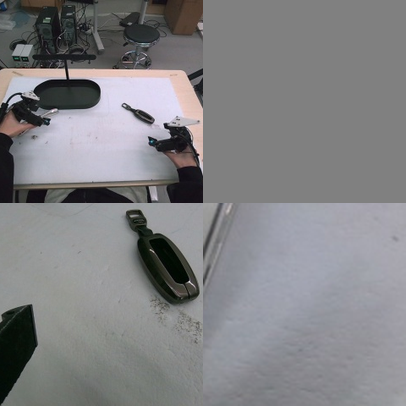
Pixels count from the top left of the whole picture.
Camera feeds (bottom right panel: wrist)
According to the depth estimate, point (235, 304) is 14.1 cm from the camera.
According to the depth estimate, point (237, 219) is 14.9 cm from the camera.
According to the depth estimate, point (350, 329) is 15.1 cm from the camera.
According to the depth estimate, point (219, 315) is 13.9 cm from the camera.
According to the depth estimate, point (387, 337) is 15.4 cm from the camera.
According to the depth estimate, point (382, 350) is 15.3 cm from the camera.
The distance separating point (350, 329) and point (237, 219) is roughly 6.0 cm.
